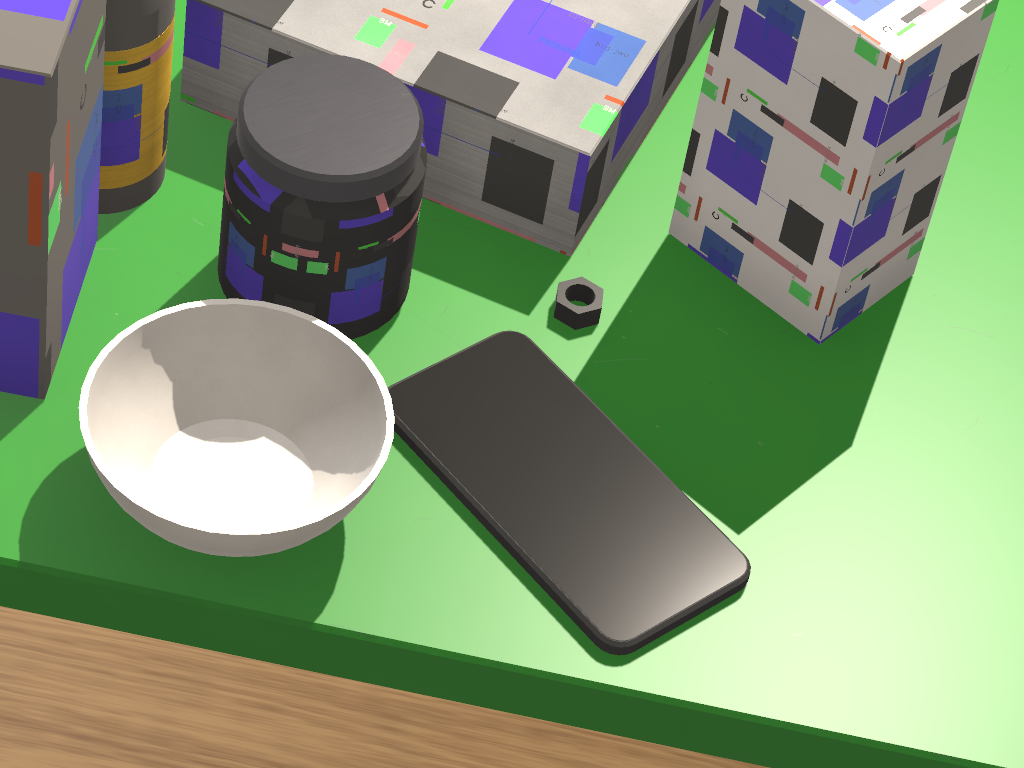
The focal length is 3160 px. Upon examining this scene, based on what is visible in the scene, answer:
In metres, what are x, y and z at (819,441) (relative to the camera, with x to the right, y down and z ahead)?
(0.127, 0.024, 1.303)

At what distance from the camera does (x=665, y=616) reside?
4.002 feet

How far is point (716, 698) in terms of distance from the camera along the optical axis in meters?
1.207

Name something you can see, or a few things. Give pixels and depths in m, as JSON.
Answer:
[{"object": "phone", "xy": [566, 492], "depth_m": 1.256}, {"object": "nut", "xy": [582, 294], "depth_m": 1.336}]

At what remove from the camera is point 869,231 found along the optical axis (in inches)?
51.32

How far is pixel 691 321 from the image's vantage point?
134.0 centimetres

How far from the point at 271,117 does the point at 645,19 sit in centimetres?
20.3

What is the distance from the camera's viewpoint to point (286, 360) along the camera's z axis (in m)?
1.262

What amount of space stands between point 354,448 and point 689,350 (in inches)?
6.56

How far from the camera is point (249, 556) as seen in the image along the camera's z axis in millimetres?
1225

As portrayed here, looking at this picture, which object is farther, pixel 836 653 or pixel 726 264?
pixel 726 264

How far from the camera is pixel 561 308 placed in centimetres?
132.5

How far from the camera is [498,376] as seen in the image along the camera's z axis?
1.294 metres

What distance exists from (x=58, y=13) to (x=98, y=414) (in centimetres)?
16.1

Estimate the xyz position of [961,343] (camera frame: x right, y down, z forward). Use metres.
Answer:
(0.192, -0.017, 1.351)

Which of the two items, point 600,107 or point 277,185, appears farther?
point 600,107

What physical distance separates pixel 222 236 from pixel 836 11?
267 mm
